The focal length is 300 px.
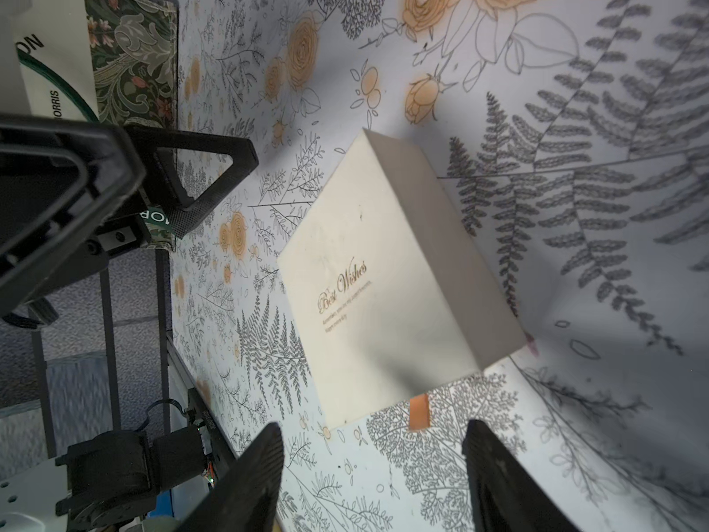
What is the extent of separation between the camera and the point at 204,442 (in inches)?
17.09

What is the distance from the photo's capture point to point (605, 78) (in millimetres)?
84

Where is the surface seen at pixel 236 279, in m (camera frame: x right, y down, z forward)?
(-0.122, 0.013, 0.321)

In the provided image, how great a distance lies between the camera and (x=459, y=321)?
0.088 meters

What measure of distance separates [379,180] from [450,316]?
0.169 feet

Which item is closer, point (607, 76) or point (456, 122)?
point (607, 76)

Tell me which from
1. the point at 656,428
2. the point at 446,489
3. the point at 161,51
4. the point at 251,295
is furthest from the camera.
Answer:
the point at 161,51

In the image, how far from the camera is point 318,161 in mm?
196

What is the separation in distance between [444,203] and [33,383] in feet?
2.495

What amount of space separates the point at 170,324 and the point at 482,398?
27.31 inches

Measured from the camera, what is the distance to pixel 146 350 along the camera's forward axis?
64.3cm

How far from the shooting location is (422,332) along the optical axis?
0.316 ft

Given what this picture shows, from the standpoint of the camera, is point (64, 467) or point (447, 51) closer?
point (447, 51)

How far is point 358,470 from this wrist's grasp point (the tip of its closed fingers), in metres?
0.112

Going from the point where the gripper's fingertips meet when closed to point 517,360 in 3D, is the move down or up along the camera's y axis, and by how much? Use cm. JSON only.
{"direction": "up", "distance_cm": 1.8}

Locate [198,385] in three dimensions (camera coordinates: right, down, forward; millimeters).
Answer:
(-244, 176, 482)

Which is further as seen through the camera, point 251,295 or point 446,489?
point 251,295

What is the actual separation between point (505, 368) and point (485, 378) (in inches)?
0.40

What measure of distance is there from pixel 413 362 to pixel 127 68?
0.525m

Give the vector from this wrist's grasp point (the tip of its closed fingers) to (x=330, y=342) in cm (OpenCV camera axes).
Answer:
(-1.7, -1.9, 4.2)

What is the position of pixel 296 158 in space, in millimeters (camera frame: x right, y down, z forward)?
(-41, -71, 216)

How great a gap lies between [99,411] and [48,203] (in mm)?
720

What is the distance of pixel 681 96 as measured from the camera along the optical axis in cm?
7.2

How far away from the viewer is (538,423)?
0.103 meters

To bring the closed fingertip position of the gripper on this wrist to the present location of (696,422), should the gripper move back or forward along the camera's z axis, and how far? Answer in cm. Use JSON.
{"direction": "back", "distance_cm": 2.1}

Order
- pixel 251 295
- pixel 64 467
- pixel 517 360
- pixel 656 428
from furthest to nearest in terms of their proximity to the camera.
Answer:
1. pixel 64 467
2. pixel 251 295
3. pixel 517 360
4. pixel 656 428

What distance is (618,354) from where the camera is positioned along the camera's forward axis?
8.5 cm
